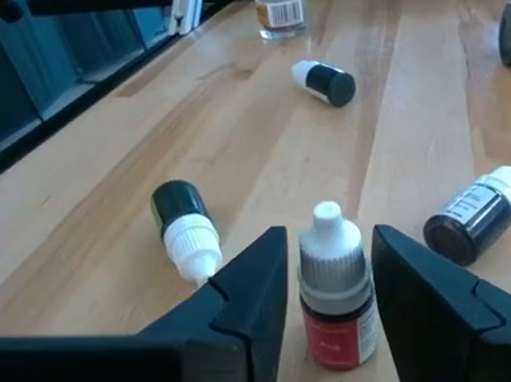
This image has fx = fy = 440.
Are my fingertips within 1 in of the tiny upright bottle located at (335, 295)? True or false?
true
